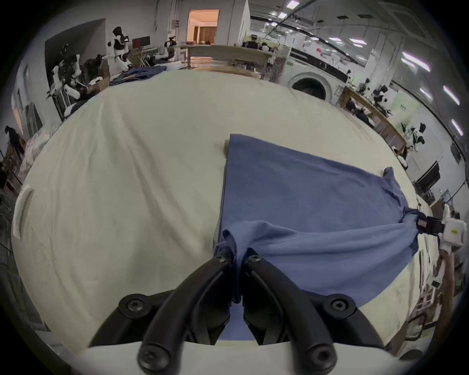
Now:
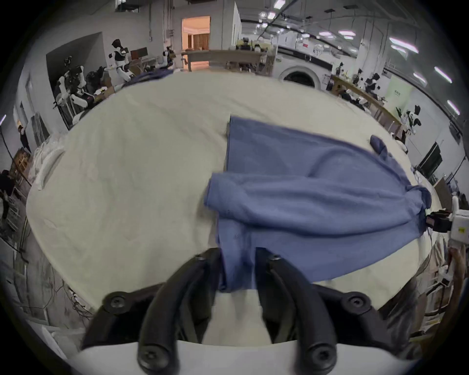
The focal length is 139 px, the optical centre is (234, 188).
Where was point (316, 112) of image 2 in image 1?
[341, 152]
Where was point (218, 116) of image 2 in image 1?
[205, 182]
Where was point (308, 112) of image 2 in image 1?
[334, 156]
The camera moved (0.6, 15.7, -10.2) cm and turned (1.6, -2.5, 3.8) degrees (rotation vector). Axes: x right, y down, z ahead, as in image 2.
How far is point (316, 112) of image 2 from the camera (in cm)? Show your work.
Match in image 1: (341, 152)
Lens distortion: too large to triangulate
Depth by eye ≈ 38.5 cm
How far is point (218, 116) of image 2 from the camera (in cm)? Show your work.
Match in image 1: (205, 182)
Lens distortion: too large to triangulate
Depth by eye ≈ 28.0 cm
